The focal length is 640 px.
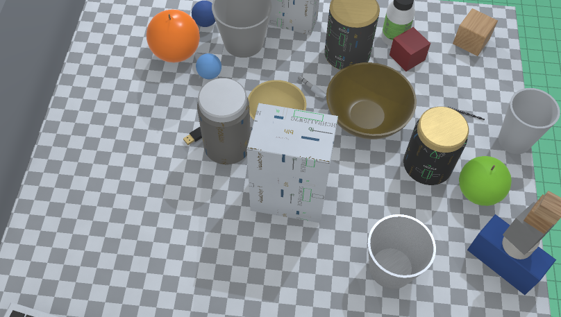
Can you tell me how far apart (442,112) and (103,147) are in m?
0.48

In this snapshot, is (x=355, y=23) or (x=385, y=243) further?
(x=355, y=23)

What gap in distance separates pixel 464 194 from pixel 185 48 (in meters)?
0.46

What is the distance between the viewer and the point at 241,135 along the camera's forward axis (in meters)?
0.87

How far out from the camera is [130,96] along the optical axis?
38.71 inches

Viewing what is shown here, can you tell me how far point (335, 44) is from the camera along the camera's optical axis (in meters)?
0.97

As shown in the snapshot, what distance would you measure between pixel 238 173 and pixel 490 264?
0.37 m

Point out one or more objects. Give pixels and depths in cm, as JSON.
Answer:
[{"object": "ball", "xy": [203, 14], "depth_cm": 102.3}, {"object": "plug", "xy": [313, 88], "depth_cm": 98.5}, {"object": "bowl", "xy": [371, 100], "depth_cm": 98.2}, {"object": "cup", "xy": [531, 113], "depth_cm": 92.8}]

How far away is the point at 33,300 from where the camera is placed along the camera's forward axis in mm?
819

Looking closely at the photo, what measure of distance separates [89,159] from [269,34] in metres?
0.35

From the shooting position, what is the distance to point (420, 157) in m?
0.86

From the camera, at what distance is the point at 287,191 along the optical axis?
0.82 m

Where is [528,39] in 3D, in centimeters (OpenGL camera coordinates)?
(82.5, 39.8, -212.5)

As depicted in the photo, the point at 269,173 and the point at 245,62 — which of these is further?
the point at 245,62

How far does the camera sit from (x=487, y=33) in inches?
39.35

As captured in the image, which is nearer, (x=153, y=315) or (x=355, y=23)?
(x=153, y=315)

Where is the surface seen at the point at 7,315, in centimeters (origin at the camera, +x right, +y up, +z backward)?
(-34.0, -19.5, -79.4)

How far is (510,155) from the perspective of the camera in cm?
94.1
